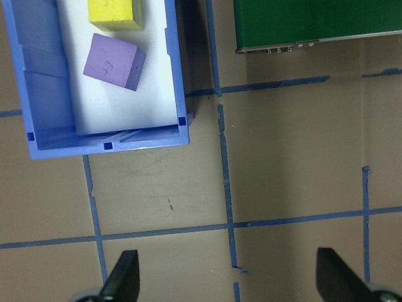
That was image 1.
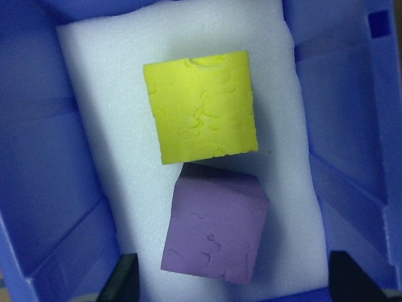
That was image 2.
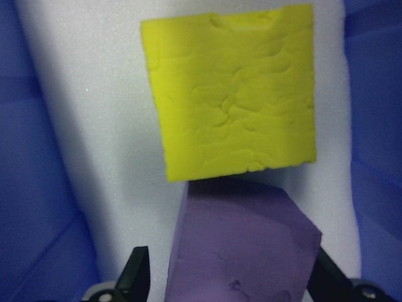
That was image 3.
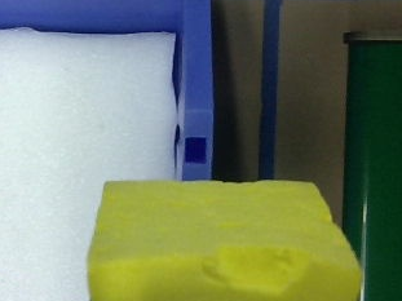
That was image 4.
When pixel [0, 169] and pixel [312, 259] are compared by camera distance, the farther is pixel [0, 169].
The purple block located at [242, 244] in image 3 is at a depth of 12.0 centimetres.
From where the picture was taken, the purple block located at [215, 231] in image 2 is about 19.7 centimetres away.
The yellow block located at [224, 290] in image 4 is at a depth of 13.2 centimetres.
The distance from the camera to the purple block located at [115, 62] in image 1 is 38.8 centimetres.
